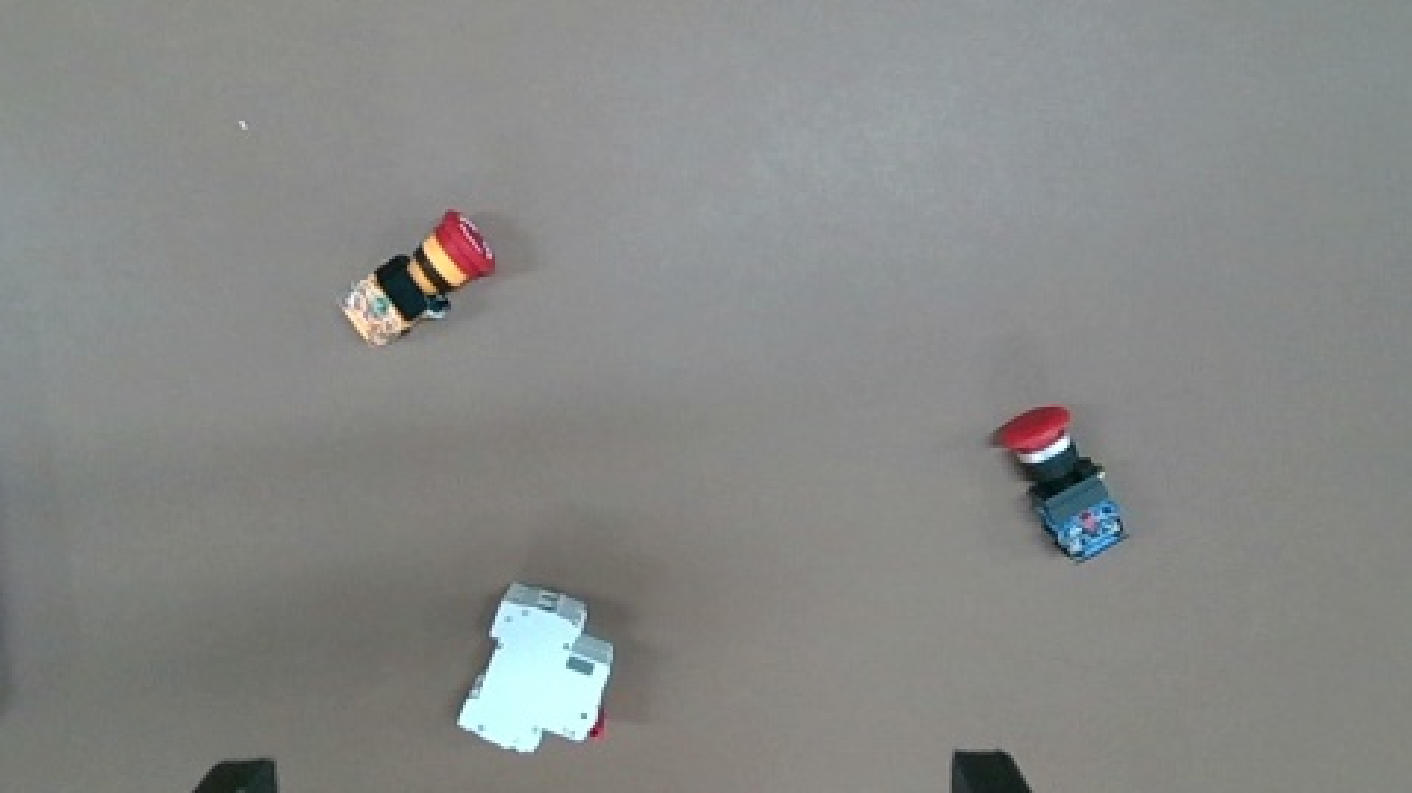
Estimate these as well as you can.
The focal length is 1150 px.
**Relative to the camera, what is the 3D location of the white plastic circuit breaker? Give three values in millimeters along the axes x forward, y left, z up.**
[598, 77, -168]

